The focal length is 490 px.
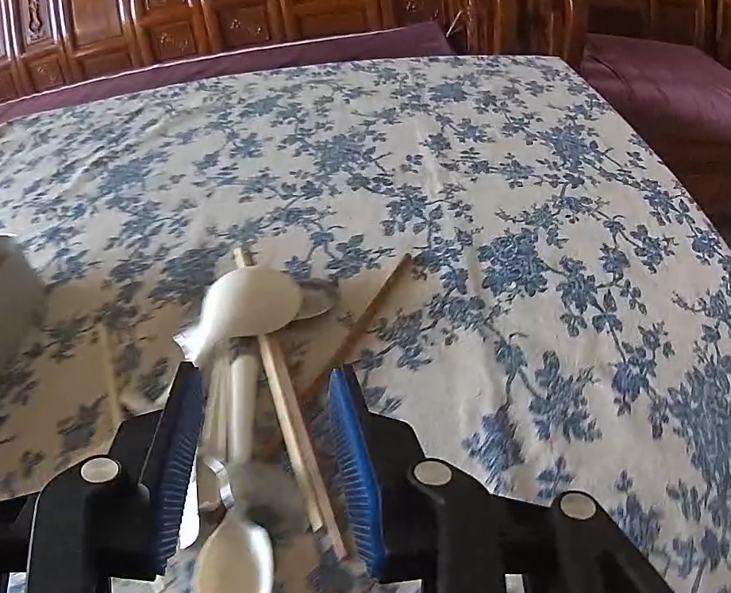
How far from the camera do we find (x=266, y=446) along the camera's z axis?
0.784ft

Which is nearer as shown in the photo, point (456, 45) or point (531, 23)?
point (531, 23)

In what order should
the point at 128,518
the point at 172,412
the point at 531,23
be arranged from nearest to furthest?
the point at 128,518 < the point at 172,412 < the point at 531,23

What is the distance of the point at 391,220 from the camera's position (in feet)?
1.212

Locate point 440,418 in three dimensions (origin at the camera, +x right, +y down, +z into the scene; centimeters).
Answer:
(4.0, 6.3, 24.7)

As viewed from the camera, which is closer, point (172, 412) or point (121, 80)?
point (172, 412)

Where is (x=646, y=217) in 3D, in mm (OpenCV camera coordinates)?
(236, -58, 354)

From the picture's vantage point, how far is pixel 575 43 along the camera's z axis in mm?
690

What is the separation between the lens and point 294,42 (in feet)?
3.749

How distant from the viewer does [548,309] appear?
0.295 m

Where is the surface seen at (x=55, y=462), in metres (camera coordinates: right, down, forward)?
(-0.170, 0.100, 0.225)

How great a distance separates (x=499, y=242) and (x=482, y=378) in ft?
0.394

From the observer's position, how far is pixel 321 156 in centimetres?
45.2

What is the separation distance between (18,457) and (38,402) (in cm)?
4.2

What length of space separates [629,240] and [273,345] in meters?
0.273

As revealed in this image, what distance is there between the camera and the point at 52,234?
39.3cm

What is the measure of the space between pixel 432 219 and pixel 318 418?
185mm

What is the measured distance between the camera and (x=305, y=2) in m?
1.134

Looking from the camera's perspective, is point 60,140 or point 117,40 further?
point 117,40

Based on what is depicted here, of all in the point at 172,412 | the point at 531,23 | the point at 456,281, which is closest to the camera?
the point at 172,412

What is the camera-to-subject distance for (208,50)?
47.47 inches

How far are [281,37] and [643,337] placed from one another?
1.235 m

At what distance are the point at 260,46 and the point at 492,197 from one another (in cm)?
106.8
